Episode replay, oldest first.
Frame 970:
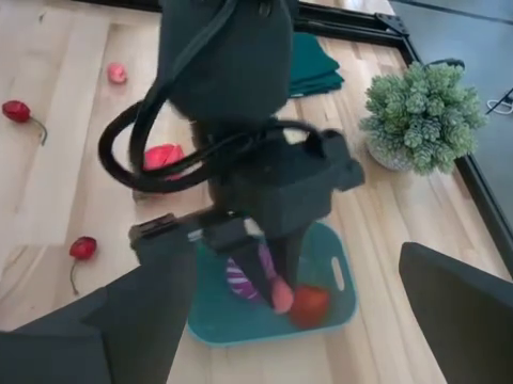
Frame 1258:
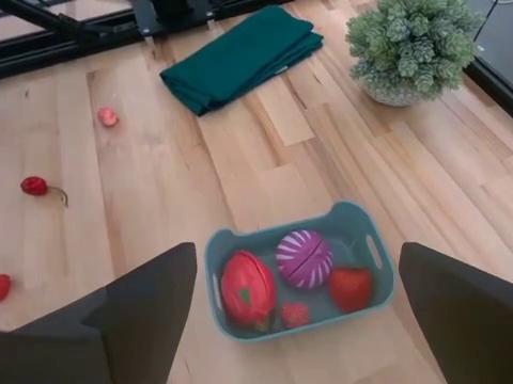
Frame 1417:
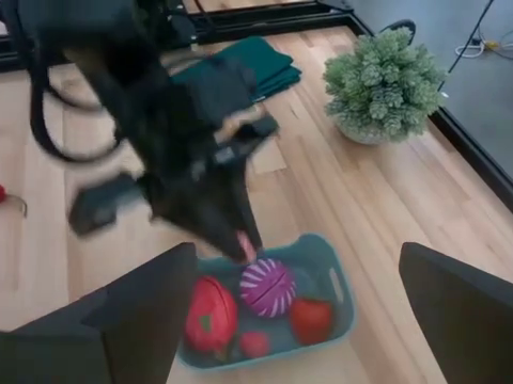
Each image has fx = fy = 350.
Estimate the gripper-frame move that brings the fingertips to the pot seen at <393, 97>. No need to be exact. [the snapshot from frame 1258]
Should be 143 millimeters to the right, 17 millimeters up and 354 millimeters forward.

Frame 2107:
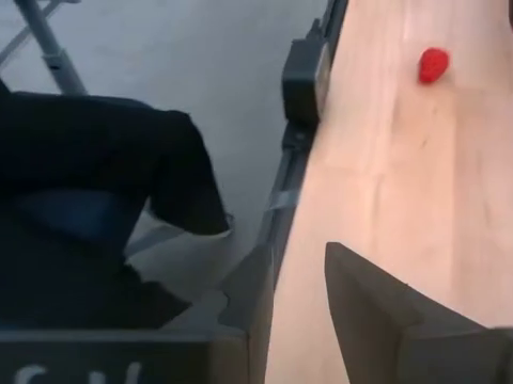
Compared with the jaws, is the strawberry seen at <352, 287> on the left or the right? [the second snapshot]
Right, as far as I can tell.

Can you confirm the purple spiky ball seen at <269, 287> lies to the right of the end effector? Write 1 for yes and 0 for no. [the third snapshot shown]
0

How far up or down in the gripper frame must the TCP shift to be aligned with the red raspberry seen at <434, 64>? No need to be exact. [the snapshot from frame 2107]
A correction of 56 millimeters up.

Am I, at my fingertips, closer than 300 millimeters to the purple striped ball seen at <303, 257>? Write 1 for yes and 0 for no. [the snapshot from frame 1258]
1

